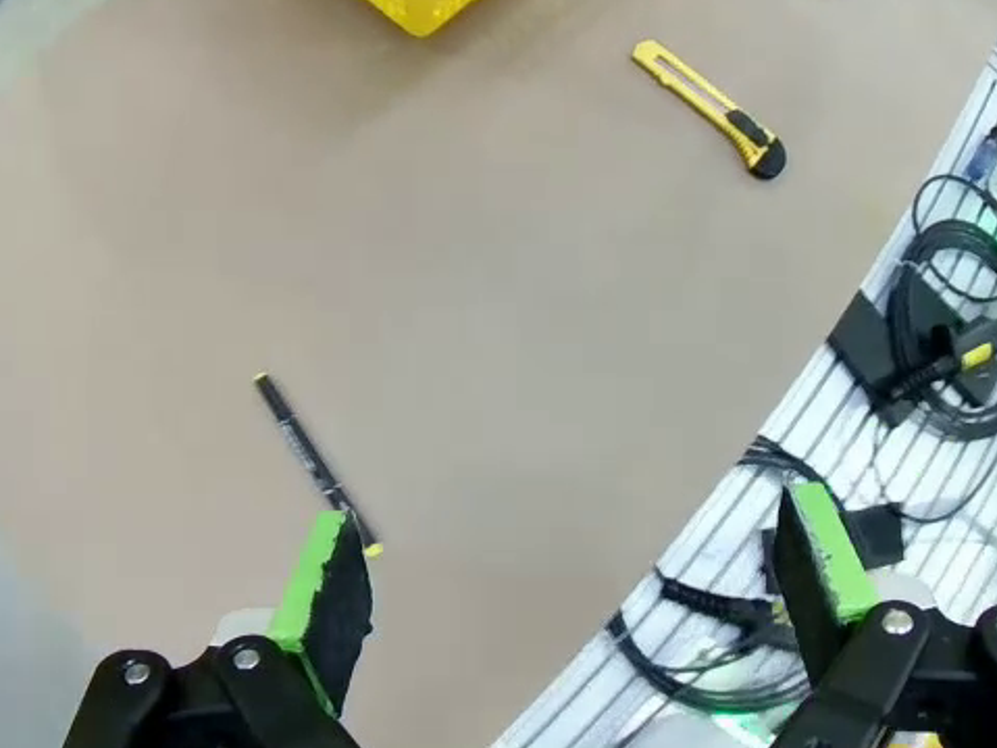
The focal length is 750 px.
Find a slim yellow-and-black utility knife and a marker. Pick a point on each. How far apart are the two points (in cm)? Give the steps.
Slim yellow-and-black utility knife: at (758, 146), depth ≈ 54.1 cm
Marker: at (288, 421), depth ≈ 45.0 cm
Offset across the image ≈ 37.5 cm
Depth offset = 54.1 - 45.0 = 9.1 cm
Total distance = √(offset across the image² + depth offset²) = √(37.5² + 9.1²) = 38.6 cm
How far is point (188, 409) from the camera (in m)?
0.45
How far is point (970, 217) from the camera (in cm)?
74.0
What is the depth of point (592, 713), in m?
0.55
